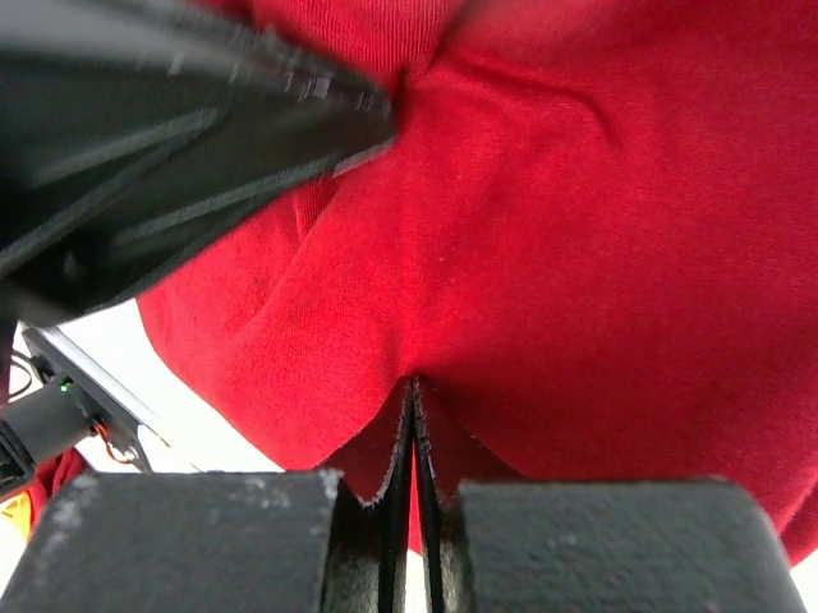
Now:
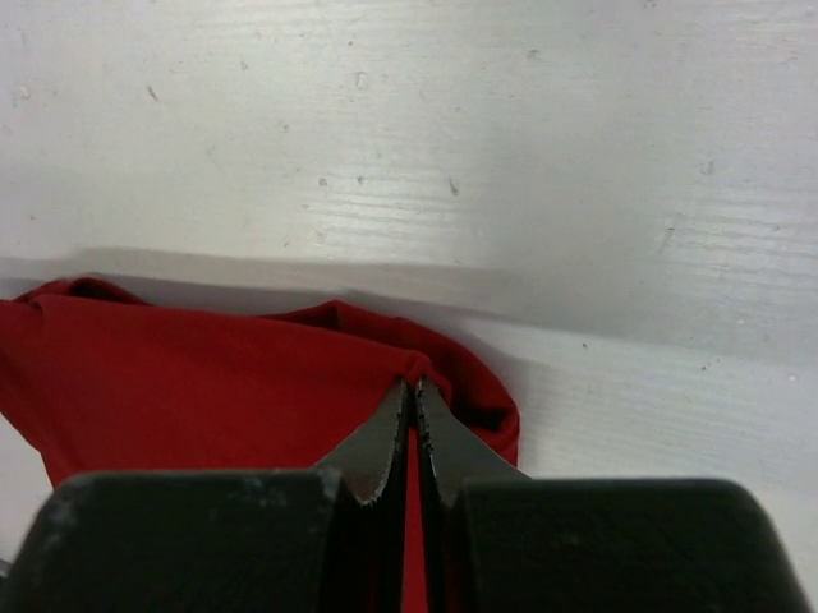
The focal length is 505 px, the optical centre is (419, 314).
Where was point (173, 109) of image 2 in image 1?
out of view
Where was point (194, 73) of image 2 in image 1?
out of view
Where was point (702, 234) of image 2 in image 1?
out of view
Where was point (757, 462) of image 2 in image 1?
out of view
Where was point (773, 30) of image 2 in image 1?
out of view
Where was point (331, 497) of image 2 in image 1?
on the gripper
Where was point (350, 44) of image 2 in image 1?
out of view
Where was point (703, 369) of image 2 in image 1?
out of view
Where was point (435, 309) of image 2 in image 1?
out of view
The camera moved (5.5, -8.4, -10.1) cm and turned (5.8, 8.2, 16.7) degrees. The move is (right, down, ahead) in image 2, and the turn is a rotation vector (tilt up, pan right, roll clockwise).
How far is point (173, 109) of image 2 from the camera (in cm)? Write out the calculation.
Same point in image 1: out of view, so can't triangulate
Depth ~ 16.3 cm
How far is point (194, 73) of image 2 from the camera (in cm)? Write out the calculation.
Same point in image 1: out of view, so can't triangulate
Depth ~ 15.4 cm
